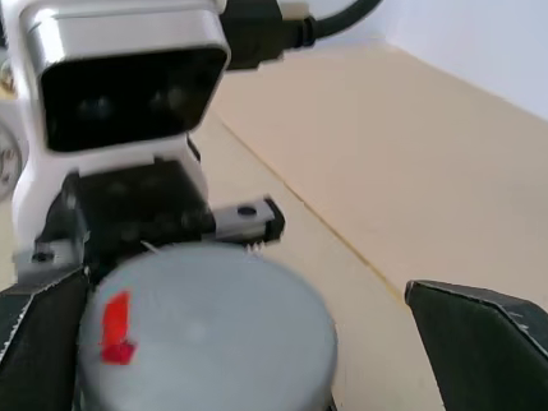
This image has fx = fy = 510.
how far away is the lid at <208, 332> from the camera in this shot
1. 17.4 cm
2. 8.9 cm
2
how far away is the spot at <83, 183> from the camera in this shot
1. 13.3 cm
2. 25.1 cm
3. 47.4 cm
1
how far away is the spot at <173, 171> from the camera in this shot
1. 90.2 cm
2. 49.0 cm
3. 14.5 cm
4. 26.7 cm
3
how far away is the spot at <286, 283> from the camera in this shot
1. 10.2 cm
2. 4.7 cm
1
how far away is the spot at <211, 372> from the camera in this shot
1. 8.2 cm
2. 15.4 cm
1
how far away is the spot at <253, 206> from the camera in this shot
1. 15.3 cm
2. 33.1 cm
1
